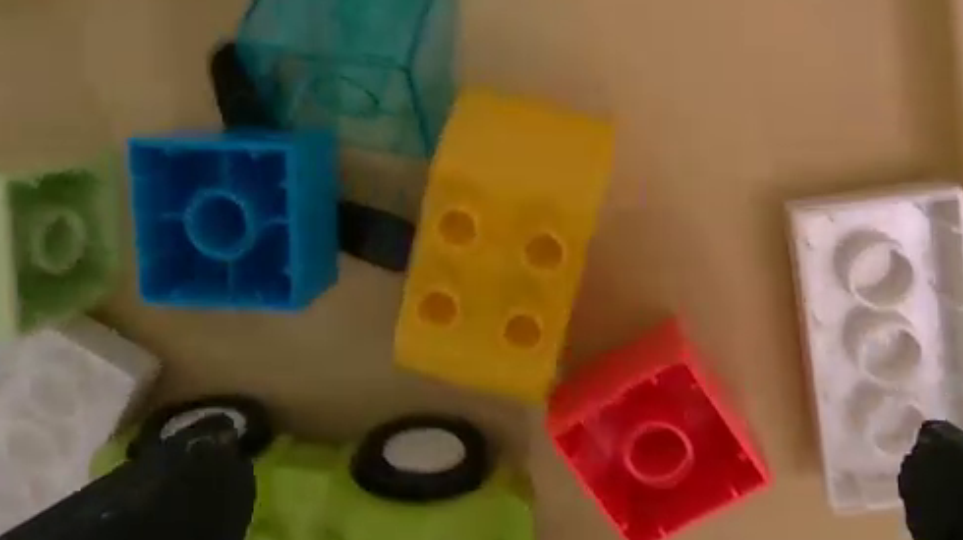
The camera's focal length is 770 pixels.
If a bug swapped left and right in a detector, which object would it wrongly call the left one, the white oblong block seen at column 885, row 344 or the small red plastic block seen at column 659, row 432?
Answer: The white oblong block.
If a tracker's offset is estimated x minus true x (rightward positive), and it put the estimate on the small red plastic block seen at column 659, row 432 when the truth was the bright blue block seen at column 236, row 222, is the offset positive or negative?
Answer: Positive.
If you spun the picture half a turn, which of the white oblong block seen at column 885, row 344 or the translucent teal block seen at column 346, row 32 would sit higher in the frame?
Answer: The white oblong block.
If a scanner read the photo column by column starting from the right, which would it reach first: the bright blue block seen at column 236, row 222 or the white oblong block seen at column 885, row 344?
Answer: The white oblong block.
